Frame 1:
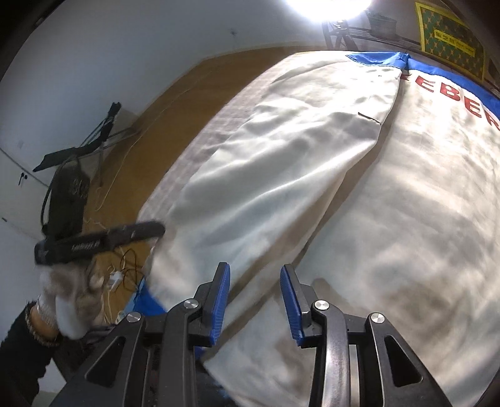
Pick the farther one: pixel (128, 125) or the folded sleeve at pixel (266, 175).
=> Pixel (128, 125) is further away.
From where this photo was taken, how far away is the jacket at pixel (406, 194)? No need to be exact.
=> Depth: 13 centimetres.
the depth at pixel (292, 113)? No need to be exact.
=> About 22 centimetres.
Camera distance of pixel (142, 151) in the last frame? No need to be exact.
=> Its depth is about 127 centimetres.
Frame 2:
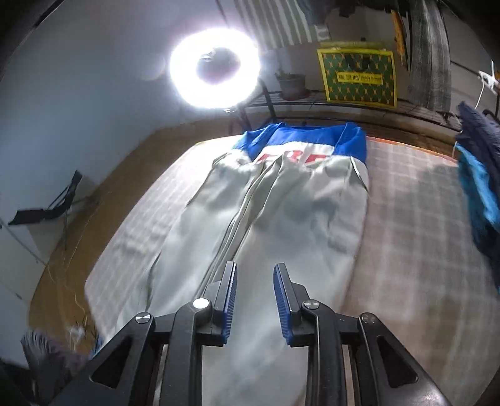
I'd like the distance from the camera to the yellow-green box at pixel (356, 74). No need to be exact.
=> The yellow-green box at pixel (356, 74) sits about 55 centimetres away.
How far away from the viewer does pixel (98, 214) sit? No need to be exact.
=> Roughly 135 centimetres from the viewpoint.
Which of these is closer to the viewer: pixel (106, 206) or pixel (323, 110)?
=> Pretty sure it's pixel (323, 110).
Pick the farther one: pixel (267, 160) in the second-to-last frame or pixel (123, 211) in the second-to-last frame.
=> Pixel (123, 211) in the second-to-last frame, by depth.
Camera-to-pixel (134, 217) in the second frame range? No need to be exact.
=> That's 45 centimetres.
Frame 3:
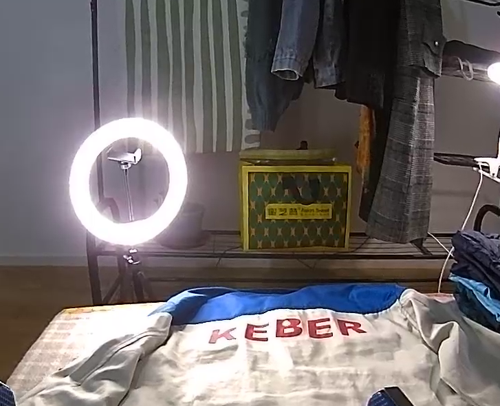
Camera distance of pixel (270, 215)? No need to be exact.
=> Around 130 centimetres.
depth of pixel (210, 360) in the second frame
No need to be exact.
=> About 17 centimetres from the camera.
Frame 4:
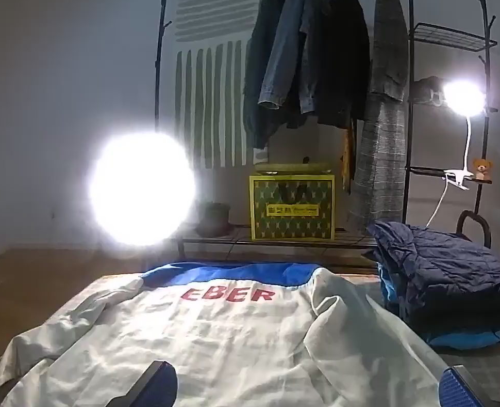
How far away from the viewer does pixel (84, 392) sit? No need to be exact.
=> Around 41 centimetres.
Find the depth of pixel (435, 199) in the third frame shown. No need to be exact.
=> Estimated at 179 centimetres.
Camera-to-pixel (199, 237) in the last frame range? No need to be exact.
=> That's 142 centimetres.
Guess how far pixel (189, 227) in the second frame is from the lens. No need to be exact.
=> 29 centimetres from the camera.
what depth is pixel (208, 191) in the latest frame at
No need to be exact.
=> Around 152 centimetres.
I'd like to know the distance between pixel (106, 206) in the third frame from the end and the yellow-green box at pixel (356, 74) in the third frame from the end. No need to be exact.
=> Somewhere around 199 centimetres.
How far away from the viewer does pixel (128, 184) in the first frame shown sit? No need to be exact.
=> Maybe 114 centimetres.
